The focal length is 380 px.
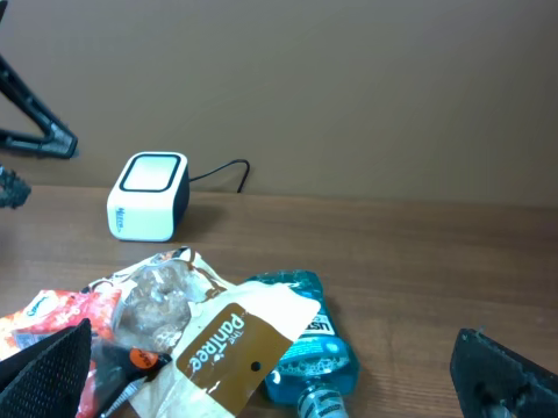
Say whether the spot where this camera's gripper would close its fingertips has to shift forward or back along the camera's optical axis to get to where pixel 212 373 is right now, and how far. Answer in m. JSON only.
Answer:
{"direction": "forward", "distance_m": 0.178}

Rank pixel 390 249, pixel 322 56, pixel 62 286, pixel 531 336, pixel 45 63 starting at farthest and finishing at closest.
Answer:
pixel 45 63 > pixel 322 56 > pixel 390 249 > pixel 62 286 > pixel 531 336

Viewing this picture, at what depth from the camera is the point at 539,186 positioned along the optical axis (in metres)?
0.584

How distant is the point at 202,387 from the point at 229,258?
0.207m

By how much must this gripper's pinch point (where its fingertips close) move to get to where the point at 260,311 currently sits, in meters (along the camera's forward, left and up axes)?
(0.219, 0.013, -0.051)

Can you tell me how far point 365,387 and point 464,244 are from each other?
27.8cm

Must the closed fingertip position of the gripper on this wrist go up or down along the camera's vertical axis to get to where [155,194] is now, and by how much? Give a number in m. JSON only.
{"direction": "up", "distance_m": 0.053}

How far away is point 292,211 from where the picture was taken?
0.576 meters

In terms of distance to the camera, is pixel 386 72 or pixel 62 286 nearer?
pixel 62 286

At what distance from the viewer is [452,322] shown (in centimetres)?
36.7

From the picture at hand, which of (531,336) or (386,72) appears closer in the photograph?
(531,336)

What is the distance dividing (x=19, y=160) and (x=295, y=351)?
642 mm

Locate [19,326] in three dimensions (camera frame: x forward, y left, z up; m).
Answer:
(0.305, 0.215, -0.098)

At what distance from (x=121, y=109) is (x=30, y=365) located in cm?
59.8

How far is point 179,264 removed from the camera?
0.403 meters

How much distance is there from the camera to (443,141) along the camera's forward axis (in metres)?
0.568

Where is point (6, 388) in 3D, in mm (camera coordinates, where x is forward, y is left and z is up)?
(65, 48, -32)

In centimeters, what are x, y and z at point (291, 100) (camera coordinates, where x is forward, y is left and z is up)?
(56.4, -1.8, 16.3)

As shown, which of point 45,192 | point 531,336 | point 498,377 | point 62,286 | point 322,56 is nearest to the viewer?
point 498,377

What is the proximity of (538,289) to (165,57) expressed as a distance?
0.568 meters

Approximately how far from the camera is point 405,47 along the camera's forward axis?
1.692ft

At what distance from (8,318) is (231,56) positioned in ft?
1.388

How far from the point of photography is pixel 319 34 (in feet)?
1.703

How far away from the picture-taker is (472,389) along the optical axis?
8.7cm

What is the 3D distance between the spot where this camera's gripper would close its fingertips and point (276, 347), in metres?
0.204

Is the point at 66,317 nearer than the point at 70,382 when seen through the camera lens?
No

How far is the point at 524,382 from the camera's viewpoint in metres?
0.070
